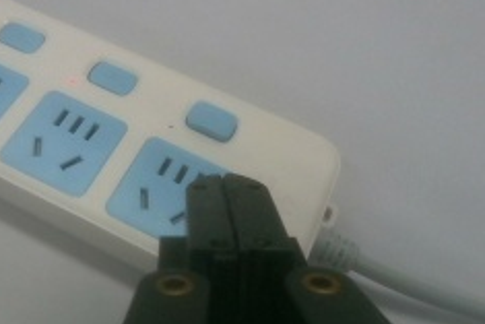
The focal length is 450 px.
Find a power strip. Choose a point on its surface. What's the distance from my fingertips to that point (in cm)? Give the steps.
Where the fingertips would meet: pixel (218, 207), depth ≈ 11.2 cm
Power strip: pixel (79, 128), depth ≈ 16.1 cm
Forward = object depth - fingertip depth = 16.1 - 11.2 = 4.9 cm
Right of the fingertips ≈ -4.6 cm
Down from the fingertips ≈ -2.5 cm
Distance = √(forward² + right² + down²) = √(4.9² + (-4.6)² + (-2.5)²) = 7.2 cm
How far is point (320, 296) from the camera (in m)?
0.069
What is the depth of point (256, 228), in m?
0.089
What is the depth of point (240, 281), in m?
0.082
